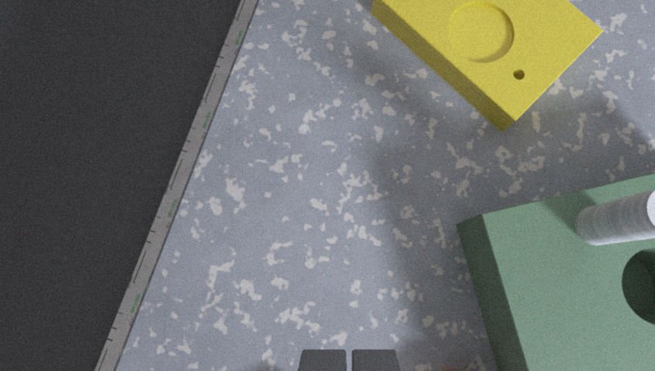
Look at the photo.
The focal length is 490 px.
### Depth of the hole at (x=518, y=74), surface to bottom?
0.6 centimeters

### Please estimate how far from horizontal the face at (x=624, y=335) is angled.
0°

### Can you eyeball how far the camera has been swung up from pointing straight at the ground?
11°

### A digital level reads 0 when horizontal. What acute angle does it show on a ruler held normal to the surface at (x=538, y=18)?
90°

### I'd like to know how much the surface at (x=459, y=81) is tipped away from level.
90°

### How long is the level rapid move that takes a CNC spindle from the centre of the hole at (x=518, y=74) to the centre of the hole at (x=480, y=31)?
3.1 centimeters

